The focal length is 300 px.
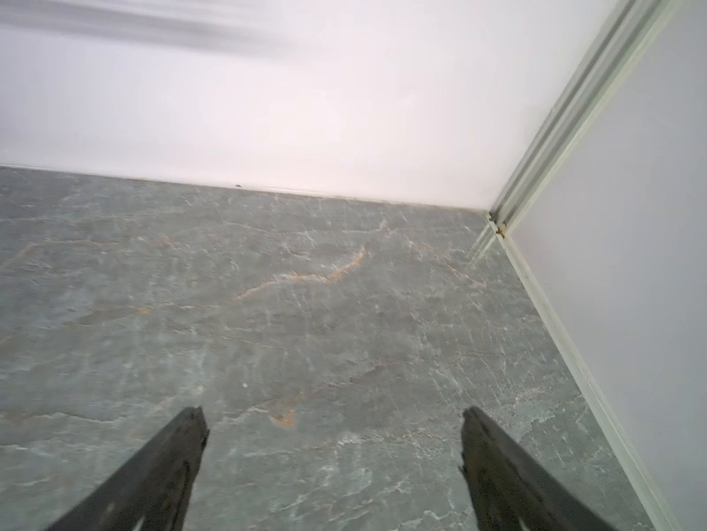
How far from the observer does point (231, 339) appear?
0.293 meters

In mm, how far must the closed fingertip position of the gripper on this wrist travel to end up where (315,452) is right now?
182

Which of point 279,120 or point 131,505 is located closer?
point 131,505

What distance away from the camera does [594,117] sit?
0.405 metres

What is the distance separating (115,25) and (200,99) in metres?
0.105

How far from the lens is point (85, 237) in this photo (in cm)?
33.3

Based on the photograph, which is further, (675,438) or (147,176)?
(147,176)

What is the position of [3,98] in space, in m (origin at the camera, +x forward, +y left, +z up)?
(0.328, 0.440, 0.195)

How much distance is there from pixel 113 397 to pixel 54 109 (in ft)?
1.170

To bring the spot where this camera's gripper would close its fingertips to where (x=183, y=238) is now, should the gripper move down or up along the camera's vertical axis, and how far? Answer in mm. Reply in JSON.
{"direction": "up", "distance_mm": 81}

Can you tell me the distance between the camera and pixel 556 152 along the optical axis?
0.460m

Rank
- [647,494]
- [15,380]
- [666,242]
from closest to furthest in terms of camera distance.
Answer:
[15,380] → [647,494] → [666,242]

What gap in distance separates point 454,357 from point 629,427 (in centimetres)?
17.7

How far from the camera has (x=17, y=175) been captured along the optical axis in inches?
14.73

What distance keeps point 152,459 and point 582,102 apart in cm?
55.3

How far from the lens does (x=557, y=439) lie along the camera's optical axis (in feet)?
0.994

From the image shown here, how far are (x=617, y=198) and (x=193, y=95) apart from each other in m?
0.526

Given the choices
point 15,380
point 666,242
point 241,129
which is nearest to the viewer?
point 15,380

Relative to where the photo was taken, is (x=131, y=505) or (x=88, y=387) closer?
(x=131, y=505)

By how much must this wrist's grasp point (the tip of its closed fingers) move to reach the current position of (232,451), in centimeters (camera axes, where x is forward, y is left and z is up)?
(14.0, 9.1, -9.2)

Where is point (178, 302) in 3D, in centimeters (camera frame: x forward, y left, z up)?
(30.7, 19.1, -3.8)

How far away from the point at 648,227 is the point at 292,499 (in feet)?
1.380

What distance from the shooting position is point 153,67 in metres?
0.334

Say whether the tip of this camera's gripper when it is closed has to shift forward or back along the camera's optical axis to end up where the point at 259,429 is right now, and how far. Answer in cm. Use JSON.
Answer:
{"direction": "forward", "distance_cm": 15.4}

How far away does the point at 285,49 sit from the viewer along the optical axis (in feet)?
1.141

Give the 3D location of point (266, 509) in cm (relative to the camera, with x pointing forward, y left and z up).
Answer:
(21.9, 6.6, -16.8)

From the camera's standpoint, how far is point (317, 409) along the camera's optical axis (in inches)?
10.62
